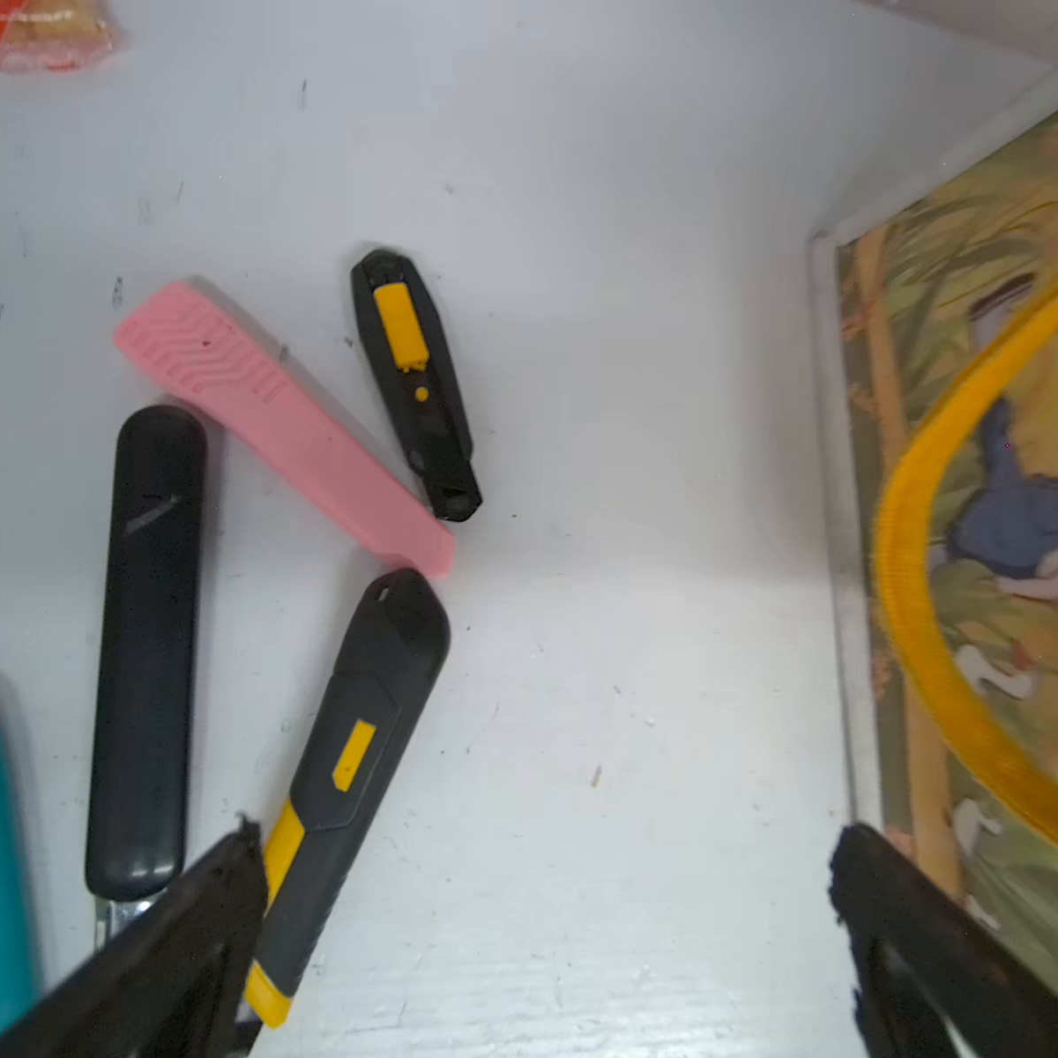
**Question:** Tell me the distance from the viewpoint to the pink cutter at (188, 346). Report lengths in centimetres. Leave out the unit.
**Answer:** 21.6

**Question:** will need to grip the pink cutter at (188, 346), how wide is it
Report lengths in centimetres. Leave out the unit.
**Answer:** 2.7

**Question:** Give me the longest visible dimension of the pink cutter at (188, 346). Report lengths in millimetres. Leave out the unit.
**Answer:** 143

